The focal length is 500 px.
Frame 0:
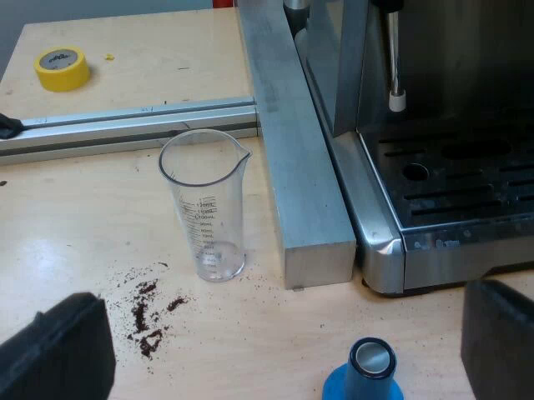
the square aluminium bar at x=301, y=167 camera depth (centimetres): 40.8
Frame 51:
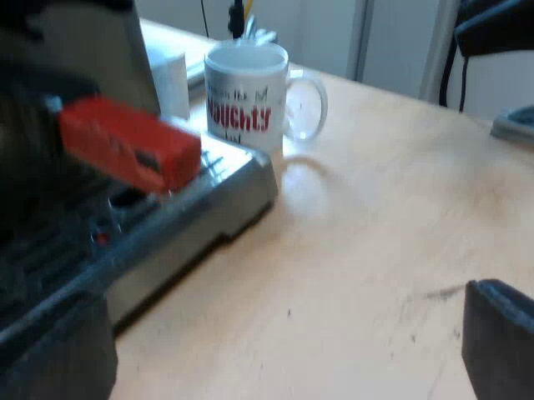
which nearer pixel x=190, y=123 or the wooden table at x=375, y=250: wooden table at x=375, y=250
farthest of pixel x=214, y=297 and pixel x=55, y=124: pixel x=214, y=297
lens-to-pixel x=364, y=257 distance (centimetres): 40.5
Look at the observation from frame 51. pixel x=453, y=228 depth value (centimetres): 44.1
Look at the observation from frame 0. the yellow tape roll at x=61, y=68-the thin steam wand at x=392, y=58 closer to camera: thin steam wand
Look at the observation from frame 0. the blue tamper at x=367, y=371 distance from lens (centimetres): 27.0
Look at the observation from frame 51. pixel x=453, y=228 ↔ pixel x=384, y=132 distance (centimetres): 17.4
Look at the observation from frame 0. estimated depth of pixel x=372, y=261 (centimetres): 35.4
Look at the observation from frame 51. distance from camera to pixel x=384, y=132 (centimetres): 57.7
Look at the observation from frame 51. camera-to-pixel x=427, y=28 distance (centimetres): 141.1
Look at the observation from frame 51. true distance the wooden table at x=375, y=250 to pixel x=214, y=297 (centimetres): 13.9
